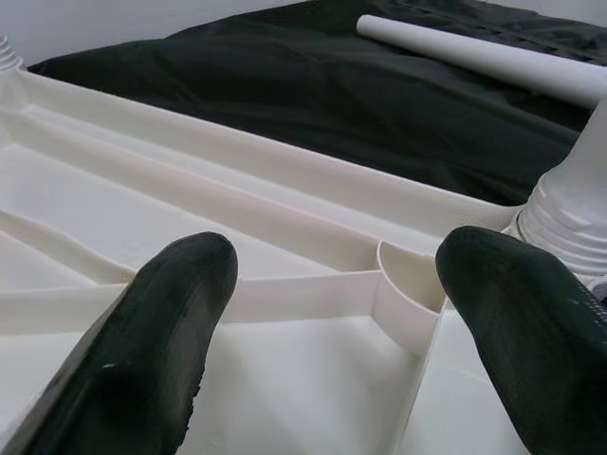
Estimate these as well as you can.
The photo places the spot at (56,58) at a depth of 34.6 centimetres.
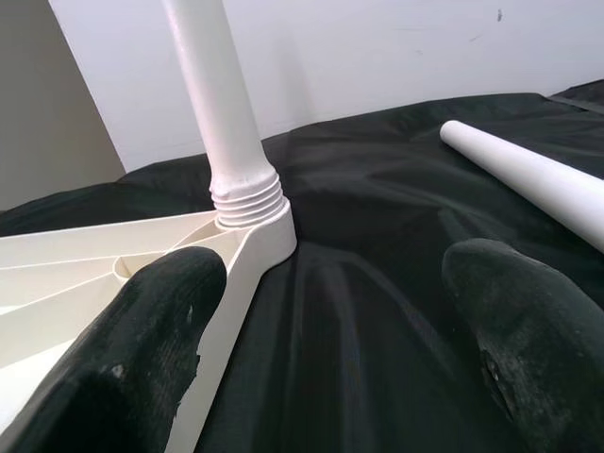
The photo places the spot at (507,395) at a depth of 7.4 centimetres.
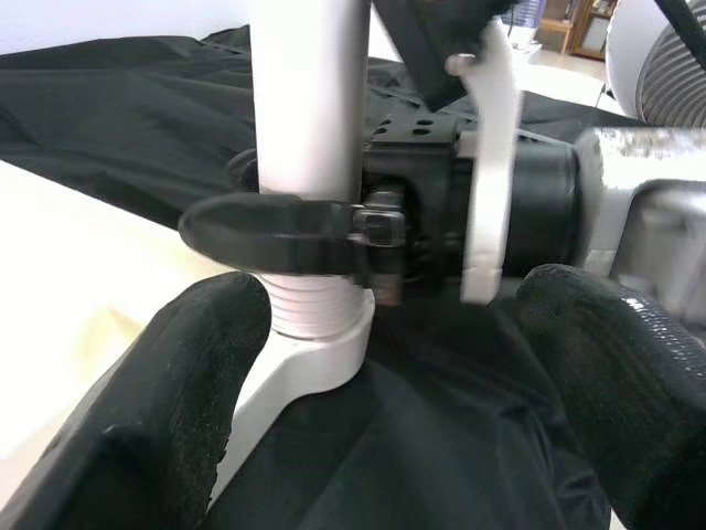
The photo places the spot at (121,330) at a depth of 19.6 centimetres.
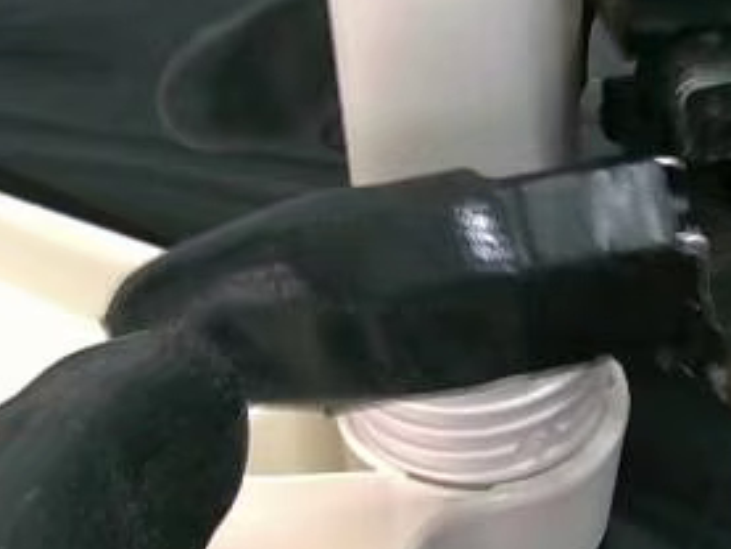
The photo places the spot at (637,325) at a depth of 13.2 centimetres.
